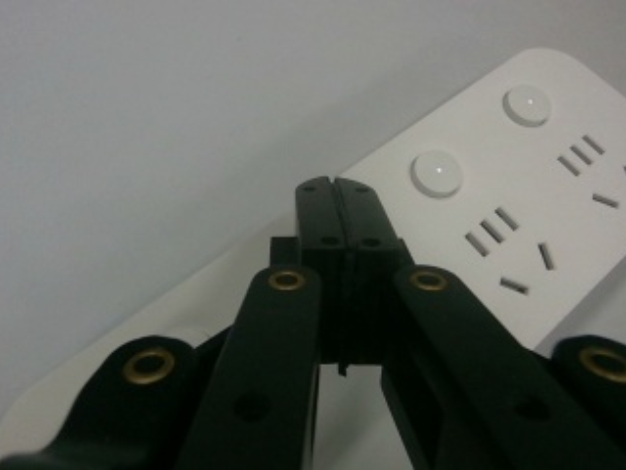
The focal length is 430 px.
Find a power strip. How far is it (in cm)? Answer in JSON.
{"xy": [535, 175], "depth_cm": 12.6}
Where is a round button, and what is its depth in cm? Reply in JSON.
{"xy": [527, 104], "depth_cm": 13.4}
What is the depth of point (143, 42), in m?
0.176
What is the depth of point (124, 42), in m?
0.176
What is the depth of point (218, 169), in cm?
15.5
